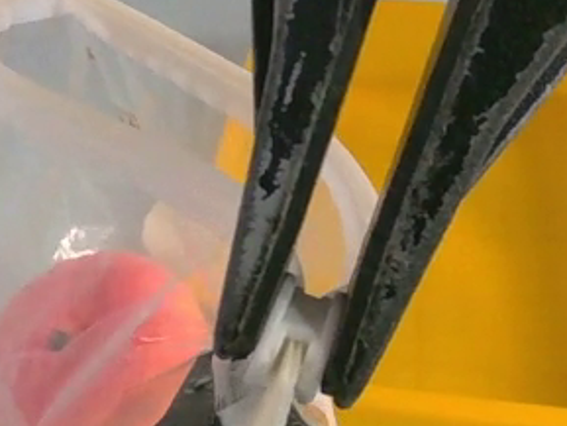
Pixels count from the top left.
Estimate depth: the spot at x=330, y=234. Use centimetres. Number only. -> 11.2
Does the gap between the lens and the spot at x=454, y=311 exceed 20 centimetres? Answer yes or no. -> Yes
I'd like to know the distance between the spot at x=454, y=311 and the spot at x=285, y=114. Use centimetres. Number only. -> 39.6
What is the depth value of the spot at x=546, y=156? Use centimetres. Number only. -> 59.0
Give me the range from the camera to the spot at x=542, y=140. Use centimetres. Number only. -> 60.3
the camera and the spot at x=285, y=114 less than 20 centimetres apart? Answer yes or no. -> Yes
